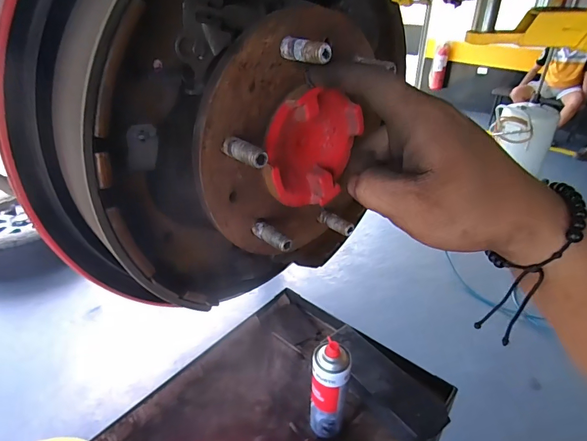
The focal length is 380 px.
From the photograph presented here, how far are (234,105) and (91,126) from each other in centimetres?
7.7

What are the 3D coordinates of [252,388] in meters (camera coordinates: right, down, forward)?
(-0.087, 0.353, 0.803)

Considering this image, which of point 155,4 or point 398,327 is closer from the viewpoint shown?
point 155,4

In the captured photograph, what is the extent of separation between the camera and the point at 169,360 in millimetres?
1867

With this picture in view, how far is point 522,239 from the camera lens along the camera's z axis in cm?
20.2

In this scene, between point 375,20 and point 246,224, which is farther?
point 375,20

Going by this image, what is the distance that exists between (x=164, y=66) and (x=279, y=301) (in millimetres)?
823

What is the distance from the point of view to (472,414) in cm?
156.1

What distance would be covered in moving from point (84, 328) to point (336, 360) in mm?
1967

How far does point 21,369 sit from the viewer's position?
6.198 ft

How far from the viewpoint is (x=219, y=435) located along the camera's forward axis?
0.723 m

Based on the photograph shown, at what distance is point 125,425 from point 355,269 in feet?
6.118

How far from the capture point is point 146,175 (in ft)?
0.813

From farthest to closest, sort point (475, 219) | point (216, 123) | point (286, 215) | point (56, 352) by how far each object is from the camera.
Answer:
1. point (56, 352)
2. point (286, 215)
3. point (216, 123)
4. point (475, 219)

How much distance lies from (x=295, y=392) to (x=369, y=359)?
0.556ft

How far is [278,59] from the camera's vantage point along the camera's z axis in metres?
0.235

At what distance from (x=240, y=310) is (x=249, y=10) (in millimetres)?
1966

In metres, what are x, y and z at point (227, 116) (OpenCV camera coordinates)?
(-0.039, -0.061, 0.225)

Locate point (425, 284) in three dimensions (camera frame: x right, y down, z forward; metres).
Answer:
(0.707, 0.346, 2.053)

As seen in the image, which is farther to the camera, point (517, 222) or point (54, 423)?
point (54, 423)

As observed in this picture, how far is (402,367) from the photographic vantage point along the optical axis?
2.628 feet

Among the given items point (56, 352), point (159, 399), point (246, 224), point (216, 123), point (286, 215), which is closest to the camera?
point (216, 123)

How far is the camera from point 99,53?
181mm
